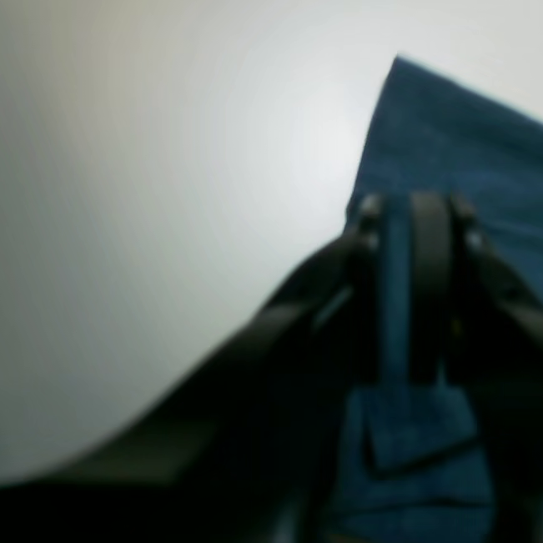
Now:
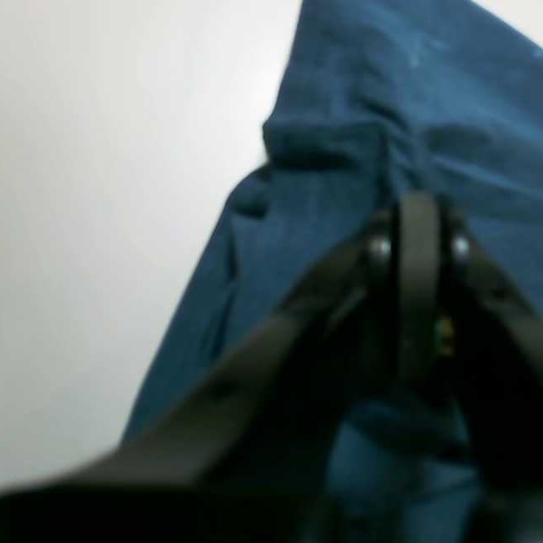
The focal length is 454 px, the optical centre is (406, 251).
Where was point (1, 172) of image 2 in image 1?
[217, 98]
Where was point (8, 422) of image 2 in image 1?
[213, 233]
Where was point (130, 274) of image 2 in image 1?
[285, 163]
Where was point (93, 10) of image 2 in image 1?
[270, 17]
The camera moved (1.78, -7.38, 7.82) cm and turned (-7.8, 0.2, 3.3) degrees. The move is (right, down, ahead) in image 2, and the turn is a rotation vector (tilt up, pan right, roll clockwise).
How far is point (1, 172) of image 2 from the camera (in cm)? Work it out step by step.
Match in image 1: (217, 98)
Lens distortion: too large to triangulate
Depth ≈ 12.5 cm
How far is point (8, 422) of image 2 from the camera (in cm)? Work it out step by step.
Match in image 1: (213, 233)
Lens distortion: too large to triangulate
Depth ≈ 11.6 cm
